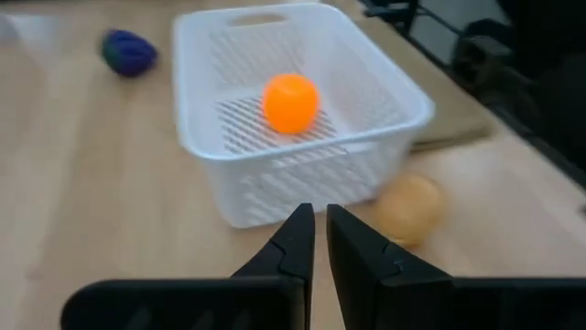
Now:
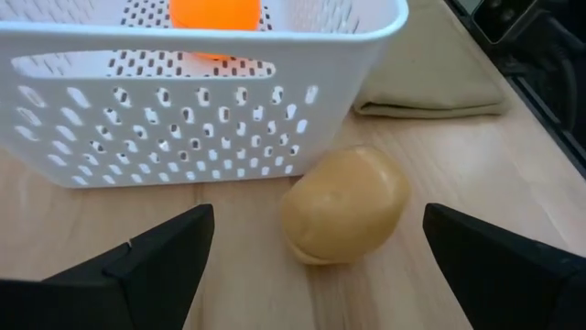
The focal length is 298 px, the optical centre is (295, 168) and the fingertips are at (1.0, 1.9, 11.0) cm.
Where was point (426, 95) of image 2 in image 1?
[435, 132]
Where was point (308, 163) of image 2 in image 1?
[378, 191]
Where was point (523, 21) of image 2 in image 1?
[487, 70]
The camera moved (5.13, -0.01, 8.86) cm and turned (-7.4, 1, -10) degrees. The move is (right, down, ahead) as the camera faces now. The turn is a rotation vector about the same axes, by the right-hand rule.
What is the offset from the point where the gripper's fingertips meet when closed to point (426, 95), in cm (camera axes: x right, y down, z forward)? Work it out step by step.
Same point in image 1: (435, 132)
Lens distortion: small
With the camera's turn undone = (435, 132) rotated by (7.4, -1, 10) degrees = (439, 118)
Disparity in y = 118 - 95 = 23 px
Pixels from centre = 118 - 168 = -50 px
Depth = (focal length * move down - pixels from centre * move ahead) / disparity = (298 * (-0.01) - (-50) * 8.86) / 23 = (-2.98 - (-443)) / 23 = 440.02 / 23 = 19.1 cm
Right of the camera = (x - centre x) * depth / focal length = (426 - 295) * 19.1 / 298 = 8.4 cm
Down from the camera = (y - centre y) * depth / focal length = (95 - 168) * 19.1 / 298 = -4.7 cm
Offset = (right, down, depth) - fingertips = (8.4, -4.7, 19.1) - (1.0, 1.9, 11.0) = (7.4, -6.6, 8.1) cm
Between the fingers? no
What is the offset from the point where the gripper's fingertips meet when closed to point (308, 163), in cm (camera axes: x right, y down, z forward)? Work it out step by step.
Same point in image 1: (378, 191)
Lens distortion: small
With the camera's turn undone = (378, 191) rotated by (7.4, -1, 10) degrees = (370, 166)
Disparity in x = 370 - 308 = 62 px
Pixels from centre = 370 - 295 = 75 px
Depth = (focal length * move right - pixels from centre * move ahead) / disparity = (298 * 5.13 - 75 * 8.86) / 62 = (1528.74 - 664.5) / 62 = 864.24 / 62 = 13.9 cm
Right of the camera = (x - centre x) * depth / focal length = (308 - 295) * 13.9 / 298 = 0.6 cm
Down from the camera = (y - centre y) * depth / focal length = (163 - 168) * 13.9 / 298 = -0.2 cm
Offset = (right, down, depth) - fingertips = (0.6, -0.2, 13.9) - (1.0, 1.9, 11.0) = (-0.4, -2.1, 2.9) cm
Between the fingers? no
